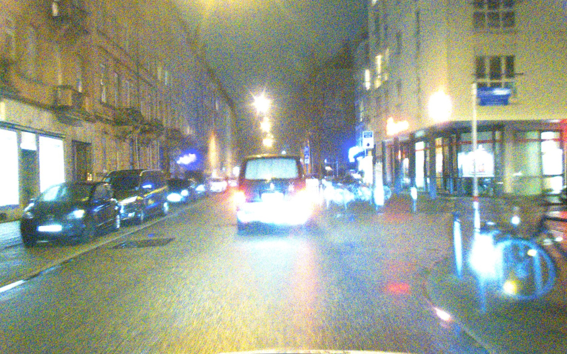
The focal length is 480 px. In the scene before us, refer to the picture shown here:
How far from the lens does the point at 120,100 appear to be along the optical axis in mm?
28989

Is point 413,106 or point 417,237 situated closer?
point 417,237

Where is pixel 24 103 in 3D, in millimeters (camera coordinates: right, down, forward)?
(-9590, -2434, 17328)

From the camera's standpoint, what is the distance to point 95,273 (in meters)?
7.97

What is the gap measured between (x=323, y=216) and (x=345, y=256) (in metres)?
7.85

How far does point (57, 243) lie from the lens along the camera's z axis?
11.2 m

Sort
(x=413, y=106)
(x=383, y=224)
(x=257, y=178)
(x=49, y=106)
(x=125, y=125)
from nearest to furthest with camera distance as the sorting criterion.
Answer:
(x=257, y=178) → (x=383, y=224) → (x=49, y=106) → (x=413, y=106) → (x=125, y=125)

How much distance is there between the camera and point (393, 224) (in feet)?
44.1

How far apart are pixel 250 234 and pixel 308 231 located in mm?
1518

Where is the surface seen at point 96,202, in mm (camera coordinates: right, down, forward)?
(-4753, 675, 11844)

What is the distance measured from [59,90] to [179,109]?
26.9 metres

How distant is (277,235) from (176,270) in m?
4.05

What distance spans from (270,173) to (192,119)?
146ft

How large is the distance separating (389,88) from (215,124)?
168 feet

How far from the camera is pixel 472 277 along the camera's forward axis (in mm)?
5154

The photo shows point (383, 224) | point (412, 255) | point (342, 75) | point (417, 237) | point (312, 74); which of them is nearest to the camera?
point (412, 255)

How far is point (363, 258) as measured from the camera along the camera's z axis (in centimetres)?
841

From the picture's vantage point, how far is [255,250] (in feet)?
31.1

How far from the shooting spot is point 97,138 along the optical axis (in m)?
24.7

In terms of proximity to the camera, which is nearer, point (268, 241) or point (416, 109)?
point (268, 241)

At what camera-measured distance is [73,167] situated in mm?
21330

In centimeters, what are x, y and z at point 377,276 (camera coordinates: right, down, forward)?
(134, 146, 715)

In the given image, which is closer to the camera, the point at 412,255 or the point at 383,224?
the point at 412,255
